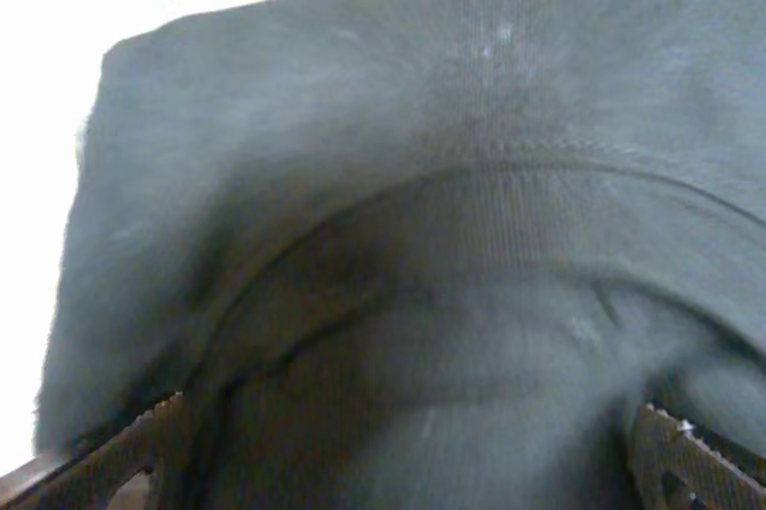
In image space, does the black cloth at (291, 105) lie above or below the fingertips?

The black cloth at (291, 105) appears above the fingertips in the picture.

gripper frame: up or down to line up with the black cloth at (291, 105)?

Move up.

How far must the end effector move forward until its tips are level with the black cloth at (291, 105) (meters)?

Close to 0.058 meters.

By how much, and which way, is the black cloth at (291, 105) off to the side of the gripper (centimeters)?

Something like 3.2 centimeters to the left.

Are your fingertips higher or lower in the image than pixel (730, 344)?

In the image, the fingertips appear lower than pixel (730, 344).

